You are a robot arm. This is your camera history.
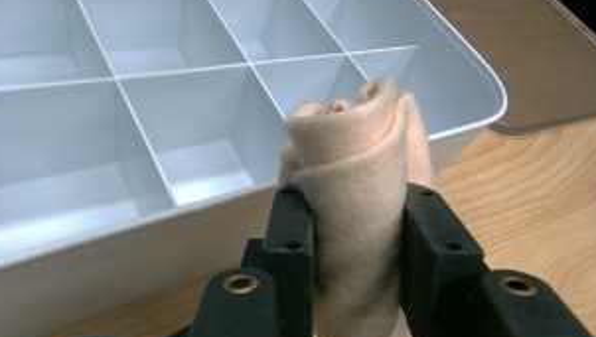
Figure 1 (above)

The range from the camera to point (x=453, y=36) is 25.1 centimeters.
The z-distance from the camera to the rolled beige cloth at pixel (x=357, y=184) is 8.4 centimeters.
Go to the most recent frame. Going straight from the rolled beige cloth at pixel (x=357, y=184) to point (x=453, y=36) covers 20.1 centimeters.
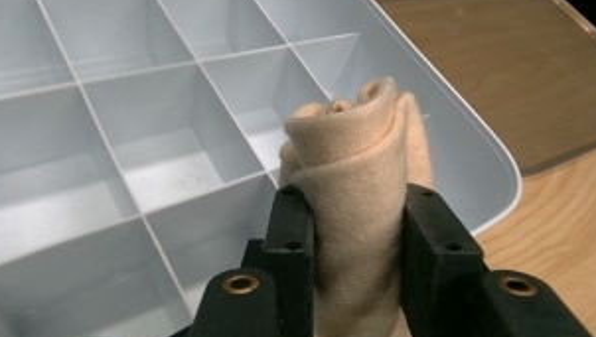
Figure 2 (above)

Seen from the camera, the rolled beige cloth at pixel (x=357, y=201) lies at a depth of 8.5 centimeters.
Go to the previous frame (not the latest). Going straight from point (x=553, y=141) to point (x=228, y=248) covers 32.1 centimeters.
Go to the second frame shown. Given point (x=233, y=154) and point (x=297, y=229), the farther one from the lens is point (x=233, y=154).
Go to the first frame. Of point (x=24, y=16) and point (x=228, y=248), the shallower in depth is point (x=228, y=248).
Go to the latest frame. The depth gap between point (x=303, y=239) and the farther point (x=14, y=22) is 17.3 centimeters.
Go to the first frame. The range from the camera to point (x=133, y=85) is 18.2 centimeters.
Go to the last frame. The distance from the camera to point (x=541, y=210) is 33.0 centimeters.
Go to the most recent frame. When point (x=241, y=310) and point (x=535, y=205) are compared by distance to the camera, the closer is point (x=241, y=310).
